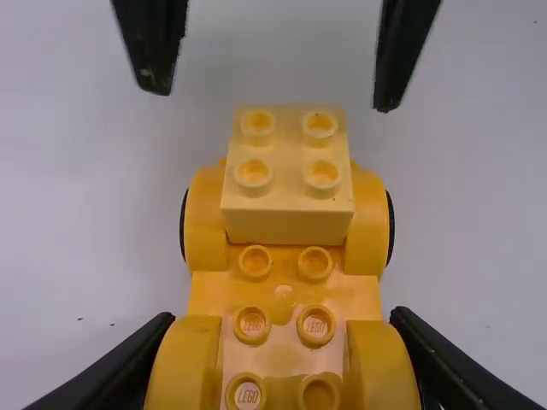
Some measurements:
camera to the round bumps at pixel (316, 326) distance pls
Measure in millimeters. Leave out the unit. 85
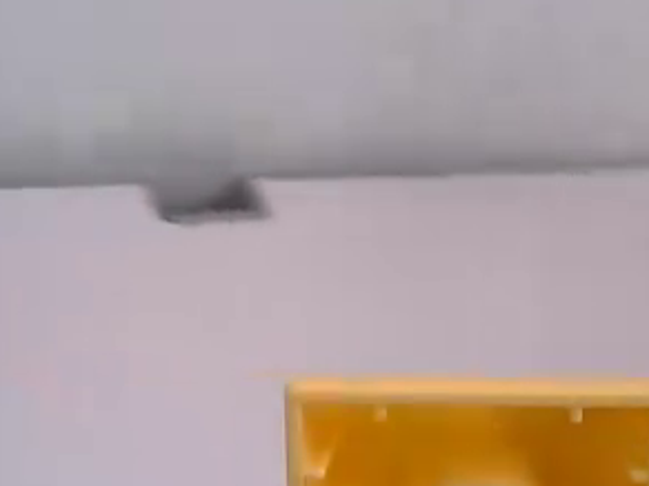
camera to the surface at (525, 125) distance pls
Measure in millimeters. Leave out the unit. 642
